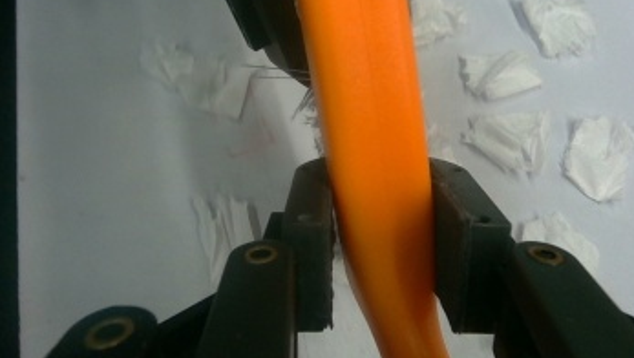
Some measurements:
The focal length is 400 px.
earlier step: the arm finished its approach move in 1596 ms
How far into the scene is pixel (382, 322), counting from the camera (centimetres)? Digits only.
9.1
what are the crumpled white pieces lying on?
a pale, flat surface
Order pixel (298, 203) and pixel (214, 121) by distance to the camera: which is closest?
pixel (298, 203)
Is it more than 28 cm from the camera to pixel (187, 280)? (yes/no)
No.
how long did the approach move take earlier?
1596 ms
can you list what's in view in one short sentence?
there's a long orange object between black gripper fingers, with crumpled white pieces on a pale surface.
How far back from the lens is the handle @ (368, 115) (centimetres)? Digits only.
8.1
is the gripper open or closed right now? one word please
closed
